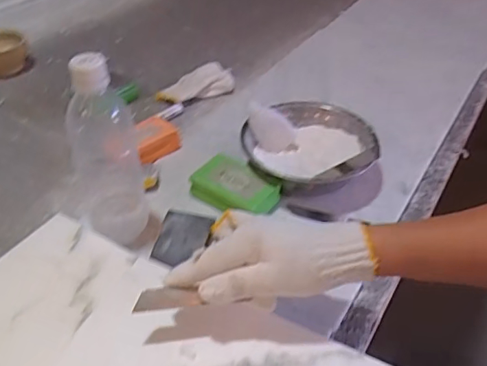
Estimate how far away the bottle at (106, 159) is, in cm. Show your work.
Endpoints: (85, 52), (123, 245)
Physical span ≈ 20.0 cm
Span in pixels = sqrt((123 - 85)^2 + (245 - 52)^2) = 197 px
Focal length ≈ 470 px
Depth = focal length * physical span / span in pixels = 470 * 20.0 / 197 = 47.7 cm
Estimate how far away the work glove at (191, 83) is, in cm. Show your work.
Endpoints: (156, 95), (234, 77)
Physical span ≈ 13.1 cm
Span in pixels = sqrt((234 - 156)^2 + (95 - 77)^2) = 80 px
Depth = focal length * physical span / span in pixels = 470 * 13.1 / 80 = 77.0 cm
